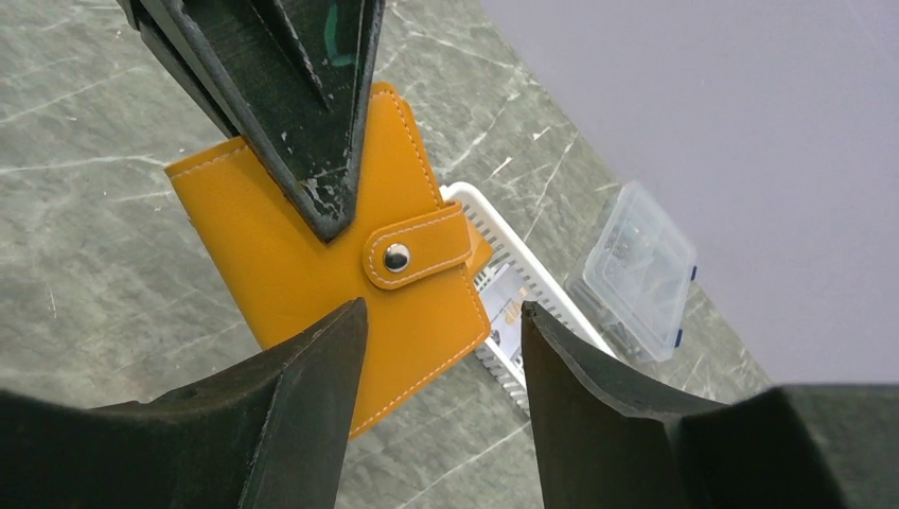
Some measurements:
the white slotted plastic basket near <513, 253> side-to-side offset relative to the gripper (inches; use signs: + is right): 2.2
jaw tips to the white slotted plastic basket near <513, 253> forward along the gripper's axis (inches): 7.7
